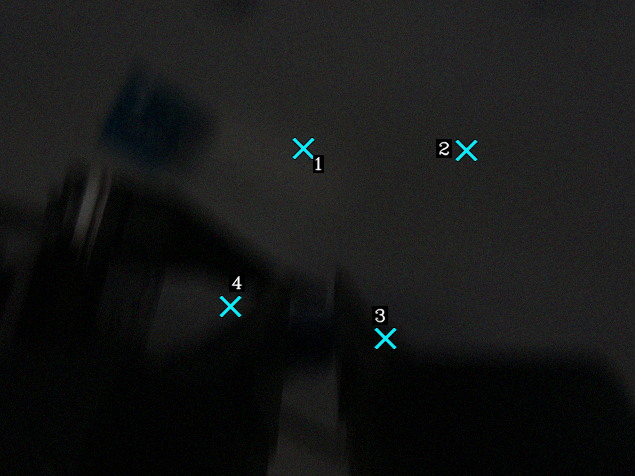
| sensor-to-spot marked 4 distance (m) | 0.382 |
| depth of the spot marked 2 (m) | 0.356 |
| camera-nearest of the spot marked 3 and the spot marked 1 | spot marked 3 |
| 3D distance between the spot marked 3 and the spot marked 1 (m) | 0.306 |
